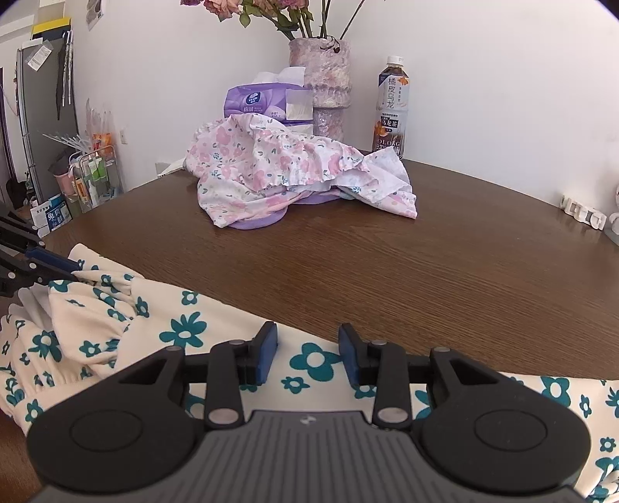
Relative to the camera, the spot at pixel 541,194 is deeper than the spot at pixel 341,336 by 30.5 cm.
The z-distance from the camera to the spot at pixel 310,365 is 14.7 cm.
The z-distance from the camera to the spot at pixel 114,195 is 150.6 cm.
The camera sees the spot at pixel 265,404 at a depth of 12.5 cm.
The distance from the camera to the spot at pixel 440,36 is 39.4 cm.
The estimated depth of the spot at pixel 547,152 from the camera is 38.8 cm.
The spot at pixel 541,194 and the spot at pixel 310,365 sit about 58.0 cm from each other.
